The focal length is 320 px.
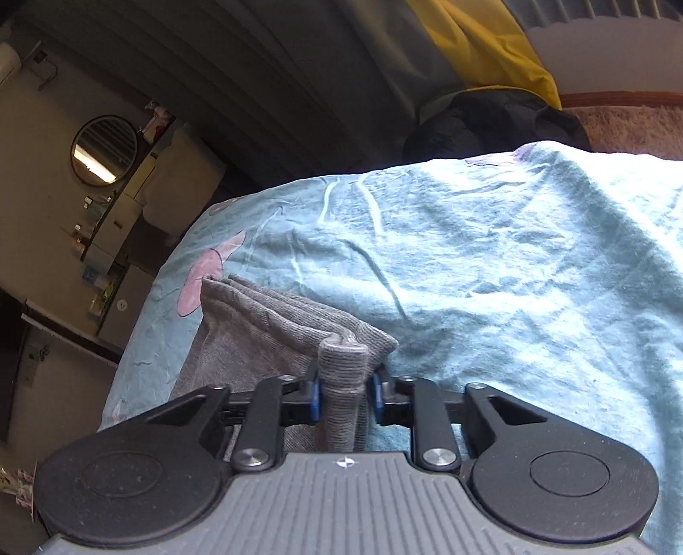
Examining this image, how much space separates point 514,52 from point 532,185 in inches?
26.91

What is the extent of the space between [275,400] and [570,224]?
0.160 metres

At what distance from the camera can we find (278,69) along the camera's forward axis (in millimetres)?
815

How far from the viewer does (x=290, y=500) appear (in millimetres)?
46

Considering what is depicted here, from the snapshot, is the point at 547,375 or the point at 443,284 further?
the point at 443,284

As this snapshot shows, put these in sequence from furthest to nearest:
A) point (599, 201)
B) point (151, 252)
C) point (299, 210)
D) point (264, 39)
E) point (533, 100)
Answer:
point (151, 252) > point (264, 39) > point (533, 100) > point (299, 210) > point (599, 201)

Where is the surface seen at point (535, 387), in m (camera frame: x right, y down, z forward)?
(0.075, 0.039, 0.107)

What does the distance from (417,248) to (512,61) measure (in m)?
0.712

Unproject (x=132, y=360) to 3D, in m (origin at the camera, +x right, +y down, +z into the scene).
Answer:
(-0.388, 0.126, 0.476)

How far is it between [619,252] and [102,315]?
1.757m

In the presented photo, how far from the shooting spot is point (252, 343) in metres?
0.190

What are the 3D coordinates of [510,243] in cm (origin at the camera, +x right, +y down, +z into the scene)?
(8.6, -2.5, 15.3)

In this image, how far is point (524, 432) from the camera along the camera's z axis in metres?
0.060

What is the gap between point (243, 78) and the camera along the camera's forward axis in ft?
2.931

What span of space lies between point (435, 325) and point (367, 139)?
0.889 metres

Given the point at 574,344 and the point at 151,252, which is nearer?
the point at 574,344

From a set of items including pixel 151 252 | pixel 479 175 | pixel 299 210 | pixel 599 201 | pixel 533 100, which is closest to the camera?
pixel 599 201

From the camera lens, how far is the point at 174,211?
1.168m

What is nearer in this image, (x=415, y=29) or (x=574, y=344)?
(x=574, y=344)

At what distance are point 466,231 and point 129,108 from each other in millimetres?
2039

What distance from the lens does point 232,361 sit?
202 millimetres

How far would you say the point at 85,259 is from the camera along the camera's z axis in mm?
1142

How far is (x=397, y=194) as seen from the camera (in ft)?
0.794
